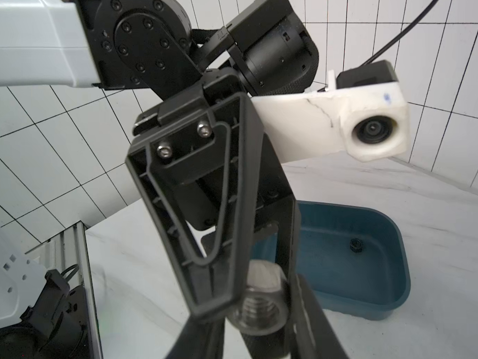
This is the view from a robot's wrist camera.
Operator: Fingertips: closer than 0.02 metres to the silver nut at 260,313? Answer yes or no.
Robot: yes
